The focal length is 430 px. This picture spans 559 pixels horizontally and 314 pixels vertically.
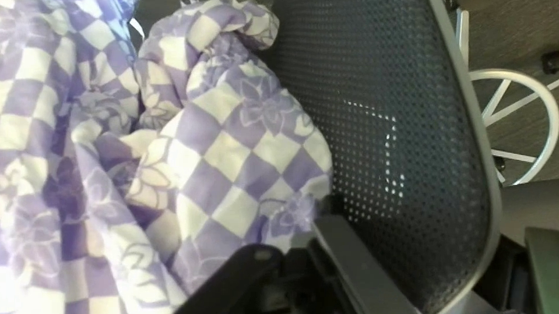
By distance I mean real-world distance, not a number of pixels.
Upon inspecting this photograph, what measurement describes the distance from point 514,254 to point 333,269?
0.167 ft

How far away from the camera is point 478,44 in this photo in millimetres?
1232

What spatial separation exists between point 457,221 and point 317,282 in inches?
1.77

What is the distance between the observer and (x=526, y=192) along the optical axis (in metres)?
0.70

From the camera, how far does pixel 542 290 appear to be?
8.9 cm

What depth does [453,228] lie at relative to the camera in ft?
0.40

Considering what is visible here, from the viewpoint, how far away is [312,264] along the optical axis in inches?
4.65

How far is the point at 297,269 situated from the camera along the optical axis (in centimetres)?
11.4

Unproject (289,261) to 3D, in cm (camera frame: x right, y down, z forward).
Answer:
(0.3, 2.8, 11.5)

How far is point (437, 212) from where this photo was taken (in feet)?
0.41

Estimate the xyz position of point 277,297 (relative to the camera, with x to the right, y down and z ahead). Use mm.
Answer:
(0, 35, 106)

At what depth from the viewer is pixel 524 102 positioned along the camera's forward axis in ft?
4.07

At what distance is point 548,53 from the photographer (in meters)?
1.25

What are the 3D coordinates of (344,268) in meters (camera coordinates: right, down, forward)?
(0.016, 0.027, 0.102)
